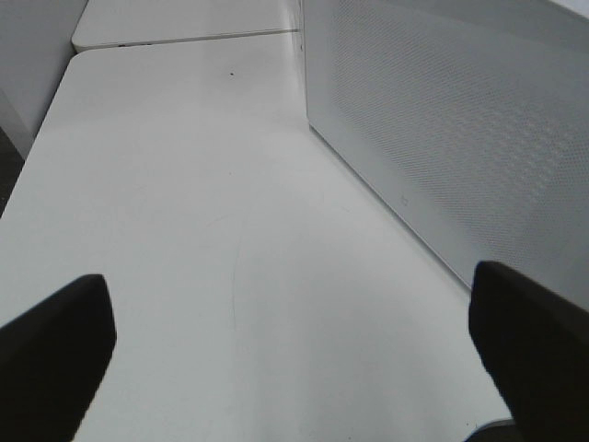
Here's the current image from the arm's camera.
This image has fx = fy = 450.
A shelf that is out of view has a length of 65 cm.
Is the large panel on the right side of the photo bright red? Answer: No, it is grey.
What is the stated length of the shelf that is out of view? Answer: 65 cm
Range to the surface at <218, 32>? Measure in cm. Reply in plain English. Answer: Estimated at 72.1 centimetres.
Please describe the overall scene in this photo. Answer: The photo shows a plain, pale surface bordered by a large grey panel on the right. Two dark, rounded shapes extend into the lower left and lower right of the view. No small loose objects are clearly visible on the surface.
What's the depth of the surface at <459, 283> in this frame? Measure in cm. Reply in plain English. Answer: I'd estimate 40.5 centimetres.
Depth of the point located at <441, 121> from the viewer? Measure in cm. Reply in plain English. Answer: 33.9 centimetres.
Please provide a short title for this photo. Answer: Pale Surface Beside a Grey Panel
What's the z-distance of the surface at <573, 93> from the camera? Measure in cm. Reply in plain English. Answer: The surface at <573, 93> sits about 24.3 centimetres away.
